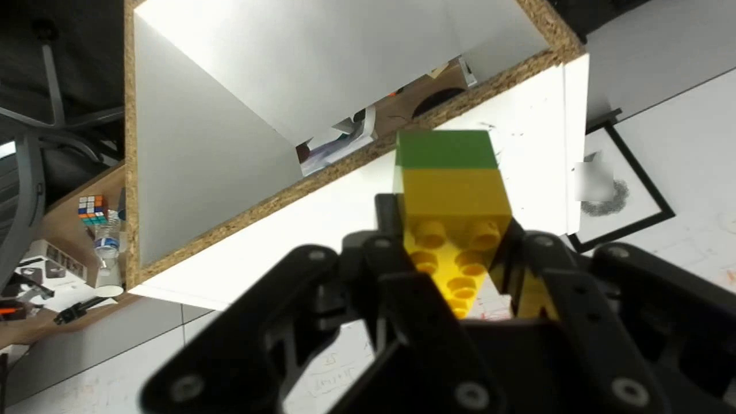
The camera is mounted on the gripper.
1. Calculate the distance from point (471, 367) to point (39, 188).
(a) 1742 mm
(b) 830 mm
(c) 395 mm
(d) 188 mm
b
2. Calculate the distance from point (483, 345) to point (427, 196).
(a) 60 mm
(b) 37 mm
a
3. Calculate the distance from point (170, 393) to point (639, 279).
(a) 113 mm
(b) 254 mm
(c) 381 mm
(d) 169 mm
a
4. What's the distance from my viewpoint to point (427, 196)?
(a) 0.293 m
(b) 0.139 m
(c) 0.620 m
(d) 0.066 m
b
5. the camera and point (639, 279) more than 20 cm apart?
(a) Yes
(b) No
b
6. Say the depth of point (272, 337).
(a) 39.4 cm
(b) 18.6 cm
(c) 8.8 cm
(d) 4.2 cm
c
